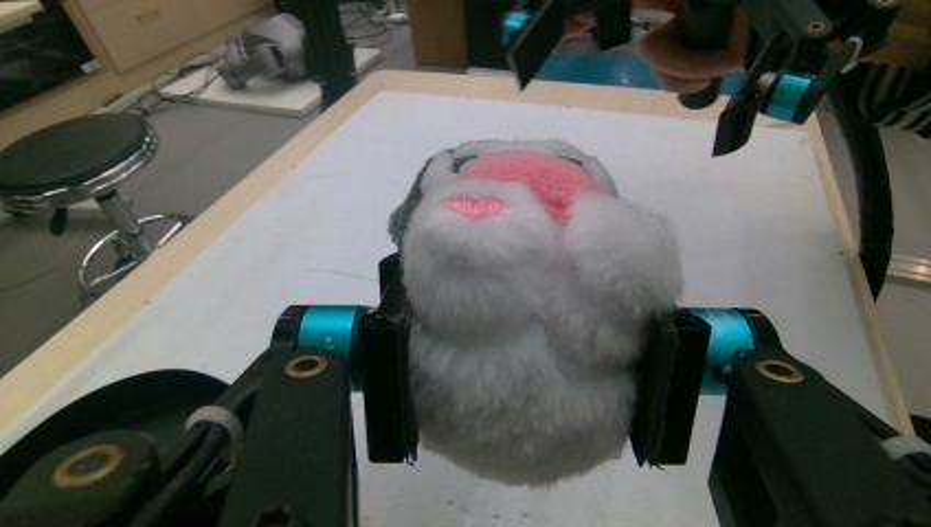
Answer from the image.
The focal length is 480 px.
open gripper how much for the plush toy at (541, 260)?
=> It's about 0.045 m across.
